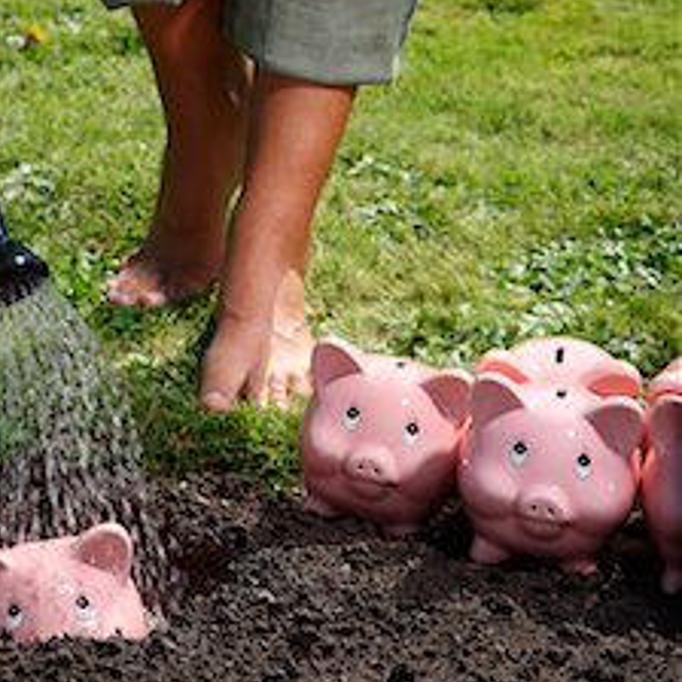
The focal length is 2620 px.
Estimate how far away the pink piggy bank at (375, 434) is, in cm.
240.6
